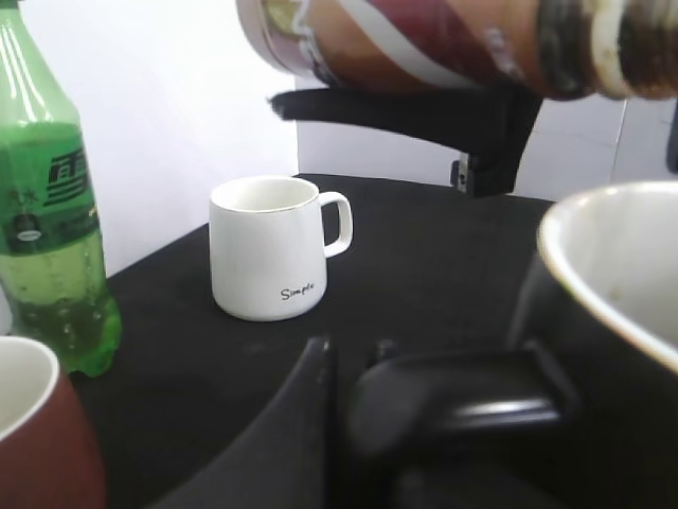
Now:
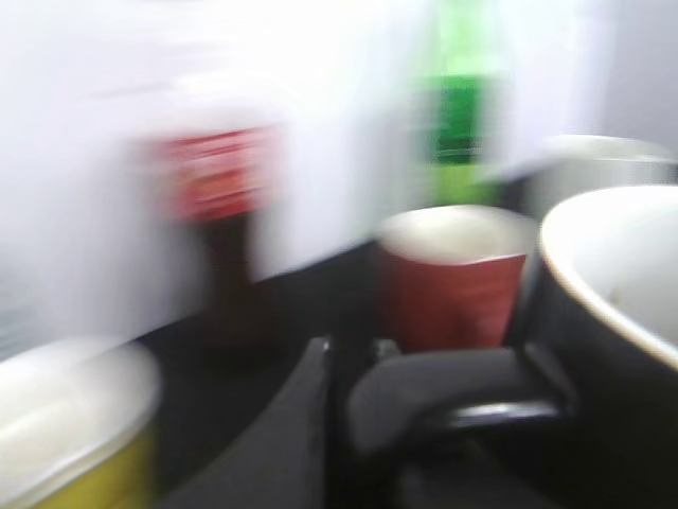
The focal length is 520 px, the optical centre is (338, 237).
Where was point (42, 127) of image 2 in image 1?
out of view
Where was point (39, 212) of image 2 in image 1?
out of view
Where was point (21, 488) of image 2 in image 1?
out of view
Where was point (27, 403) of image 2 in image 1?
out of view
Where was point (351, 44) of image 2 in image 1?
out of view
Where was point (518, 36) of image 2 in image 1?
[155, 59]
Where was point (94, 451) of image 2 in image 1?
out of view
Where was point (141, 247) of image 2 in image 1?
out of view
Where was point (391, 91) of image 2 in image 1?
out of view
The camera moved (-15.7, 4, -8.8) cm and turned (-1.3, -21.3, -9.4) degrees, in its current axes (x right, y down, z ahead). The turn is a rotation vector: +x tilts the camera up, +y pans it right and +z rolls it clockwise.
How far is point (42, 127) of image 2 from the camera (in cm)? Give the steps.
Match in image 1: out of view, so can't triangulate
Estimated depth ≈ 29.4 cm
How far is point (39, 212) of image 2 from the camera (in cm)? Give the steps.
Match in image 1: out of view, so can't triangulate
Estimated depth ≈ 30.6 cm
